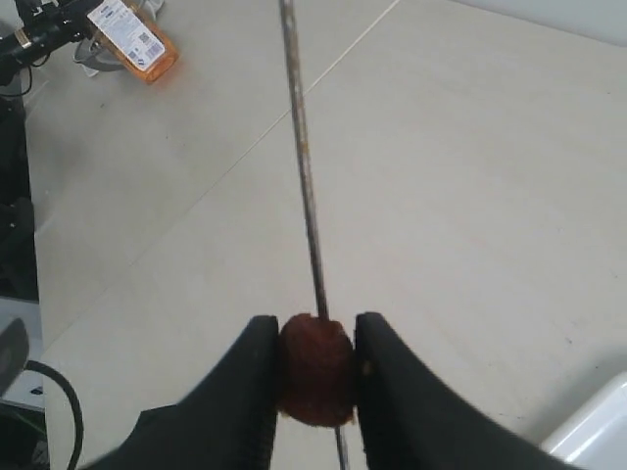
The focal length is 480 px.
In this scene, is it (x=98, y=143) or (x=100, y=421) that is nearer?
(x=100, y=421)

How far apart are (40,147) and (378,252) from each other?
987mm

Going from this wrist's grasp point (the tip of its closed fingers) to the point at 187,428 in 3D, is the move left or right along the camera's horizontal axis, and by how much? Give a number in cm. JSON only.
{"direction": "left", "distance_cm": 2.0}

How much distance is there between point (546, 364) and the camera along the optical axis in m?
0.33

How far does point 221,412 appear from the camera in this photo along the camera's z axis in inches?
2.96

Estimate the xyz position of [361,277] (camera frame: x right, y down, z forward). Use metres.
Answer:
(0.046, 0.057, 0.447)

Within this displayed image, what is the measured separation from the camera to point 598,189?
371mm

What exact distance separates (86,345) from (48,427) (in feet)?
0.33

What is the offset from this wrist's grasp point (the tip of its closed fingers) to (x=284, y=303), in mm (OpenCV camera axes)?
(-28, 53, 363)

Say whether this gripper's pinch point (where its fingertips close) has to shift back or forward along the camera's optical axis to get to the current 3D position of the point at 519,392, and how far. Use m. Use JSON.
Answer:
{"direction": "forward", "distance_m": 0.208}

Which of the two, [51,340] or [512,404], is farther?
[51,340]

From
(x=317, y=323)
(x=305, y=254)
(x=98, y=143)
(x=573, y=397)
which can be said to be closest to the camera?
(x=317, y=323)

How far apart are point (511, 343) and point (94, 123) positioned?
3.092 ft

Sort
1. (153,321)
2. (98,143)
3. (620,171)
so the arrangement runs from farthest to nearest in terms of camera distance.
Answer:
(98,143)
(153,321)
(620,171)

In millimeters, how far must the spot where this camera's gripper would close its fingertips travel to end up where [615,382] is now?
258

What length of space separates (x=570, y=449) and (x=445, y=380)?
0.294 feet

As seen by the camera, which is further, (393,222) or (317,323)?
(393,222)

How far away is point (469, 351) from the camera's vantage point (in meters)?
0.36

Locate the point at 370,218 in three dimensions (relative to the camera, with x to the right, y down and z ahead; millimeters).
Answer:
(59, 2, 478)

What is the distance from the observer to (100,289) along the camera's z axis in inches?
26.68

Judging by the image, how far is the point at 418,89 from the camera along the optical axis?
537mm

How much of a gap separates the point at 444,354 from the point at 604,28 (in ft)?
1.06

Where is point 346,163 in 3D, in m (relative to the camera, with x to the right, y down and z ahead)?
(0.039, -0.060, 0.540)

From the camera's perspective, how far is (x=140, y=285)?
0.63m

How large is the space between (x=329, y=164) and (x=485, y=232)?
20.7 cm

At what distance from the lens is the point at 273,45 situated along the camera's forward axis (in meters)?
0.77

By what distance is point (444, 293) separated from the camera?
15.54 inches
